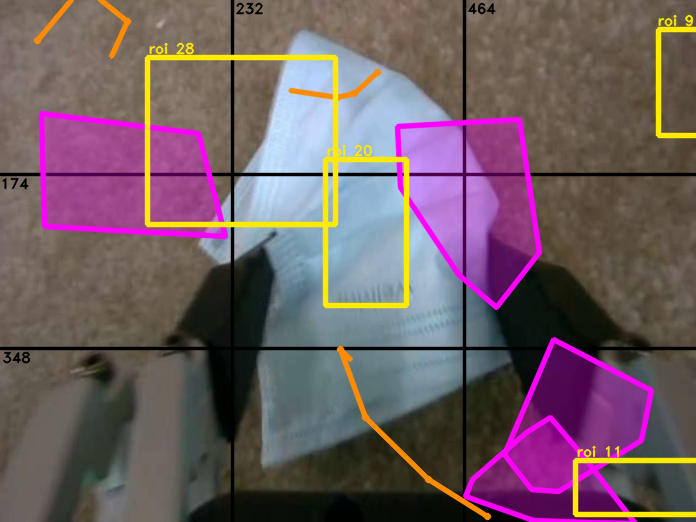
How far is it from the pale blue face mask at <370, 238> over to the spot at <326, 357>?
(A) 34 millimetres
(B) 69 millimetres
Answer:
A
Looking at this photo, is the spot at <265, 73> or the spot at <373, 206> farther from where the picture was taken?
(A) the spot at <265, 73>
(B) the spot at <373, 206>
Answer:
A
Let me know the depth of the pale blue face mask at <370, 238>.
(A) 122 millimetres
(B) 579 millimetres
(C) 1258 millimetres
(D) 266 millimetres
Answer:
A
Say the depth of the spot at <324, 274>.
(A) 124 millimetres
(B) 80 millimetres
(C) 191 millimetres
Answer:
A
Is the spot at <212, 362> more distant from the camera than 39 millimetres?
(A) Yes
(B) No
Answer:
A
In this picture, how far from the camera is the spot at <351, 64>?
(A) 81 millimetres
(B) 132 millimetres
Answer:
B
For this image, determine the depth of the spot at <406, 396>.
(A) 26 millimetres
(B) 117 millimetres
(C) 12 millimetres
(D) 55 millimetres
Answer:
B
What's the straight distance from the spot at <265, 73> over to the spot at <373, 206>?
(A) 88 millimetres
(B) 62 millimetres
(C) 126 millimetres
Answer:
A
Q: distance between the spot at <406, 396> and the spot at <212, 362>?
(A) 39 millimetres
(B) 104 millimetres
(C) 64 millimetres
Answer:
C
